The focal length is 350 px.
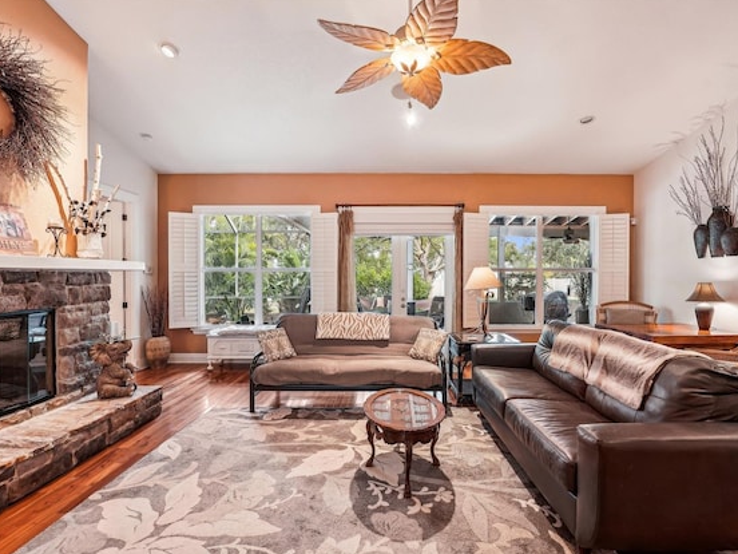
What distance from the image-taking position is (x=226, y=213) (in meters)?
5.20

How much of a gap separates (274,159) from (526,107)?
3138 mm

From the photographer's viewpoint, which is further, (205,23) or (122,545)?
(205,23)

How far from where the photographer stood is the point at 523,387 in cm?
260

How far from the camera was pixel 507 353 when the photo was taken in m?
3.22

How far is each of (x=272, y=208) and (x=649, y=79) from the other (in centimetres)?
453

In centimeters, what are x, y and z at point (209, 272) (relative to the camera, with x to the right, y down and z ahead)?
(-236, -7, 540)

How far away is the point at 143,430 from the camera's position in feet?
10.0

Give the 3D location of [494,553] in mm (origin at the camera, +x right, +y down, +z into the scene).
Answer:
(582, 1279, 1608)

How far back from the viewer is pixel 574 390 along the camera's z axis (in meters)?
2.49

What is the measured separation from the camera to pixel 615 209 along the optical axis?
4915 millimetres

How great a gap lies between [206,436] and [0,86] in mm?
2730

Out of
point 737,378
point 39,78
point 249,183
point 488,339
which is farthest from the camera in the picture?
point 249,183

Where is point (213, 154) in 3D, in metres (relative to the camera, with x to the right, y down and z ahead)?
(-2.01, -1.59, 4.71)

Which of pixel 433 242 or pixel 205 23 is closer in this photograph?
pixel 205 23

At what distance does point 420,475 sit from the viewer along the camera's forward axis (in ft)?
7.34

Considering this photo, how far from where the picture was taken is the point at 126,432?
9.58ft

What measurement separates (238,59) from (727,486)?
13.9 feet

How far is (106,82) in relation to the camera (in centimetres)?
353

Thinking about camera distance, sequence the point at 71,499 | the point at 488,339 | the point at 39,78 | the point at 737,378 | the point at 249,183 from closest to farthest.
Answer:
the point at 737,378, the point at 71,499, the point at 39,78, the point at 488,339, the point at 249,183

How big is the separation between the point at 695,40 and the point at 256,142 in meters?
4.39

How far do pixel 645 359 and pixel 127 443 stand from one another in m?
3.63

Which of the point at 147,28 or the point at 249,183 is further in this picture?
the point at 249,183
